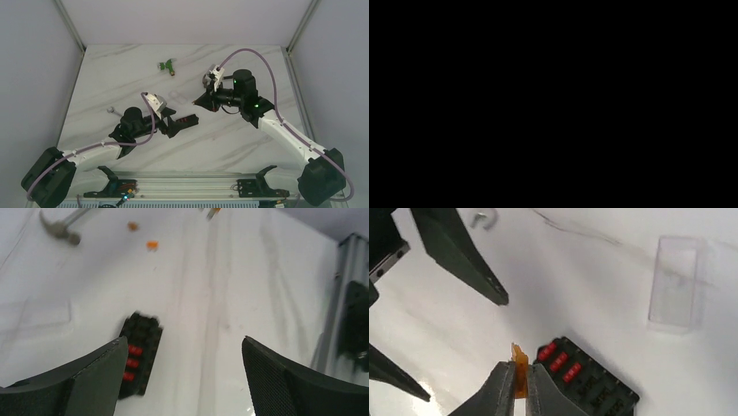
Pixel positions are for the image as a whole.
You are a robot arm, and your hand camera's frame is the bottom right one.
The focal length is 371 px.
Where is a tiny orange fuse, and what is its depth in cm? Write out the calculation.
Position in the image: (520, 365)
Edges: (520, 346), (520, 398)
Apparent size = 398 - 346 = 52 px
Physical size ~ 2.0 cm
Distance from the camera = focal length * physical size / apparent size = 371 * 2.0 / 52 = 14.3 cm
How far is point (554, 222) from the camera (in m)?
0.43
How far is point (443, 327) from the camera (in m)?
0.42
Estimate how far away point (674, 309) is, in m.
0.36
